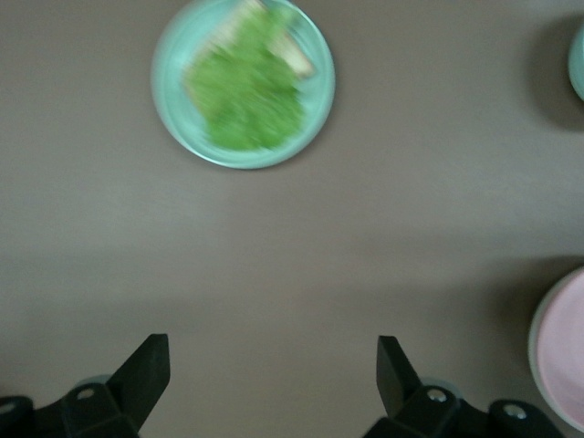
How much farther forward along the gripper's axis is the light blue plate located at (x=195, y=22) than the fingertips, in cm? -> 26.0 cm
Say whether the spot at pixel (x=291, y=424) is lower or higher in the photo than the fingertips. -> Lower
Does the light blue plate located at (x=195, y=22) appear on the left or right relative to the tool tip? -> Left
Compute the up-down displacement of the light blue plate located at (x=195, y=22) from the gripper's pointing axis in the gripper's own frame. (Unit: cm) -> Up 26.9 cm
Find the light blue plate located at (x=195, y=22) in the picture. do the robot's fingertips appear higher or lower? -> Lower
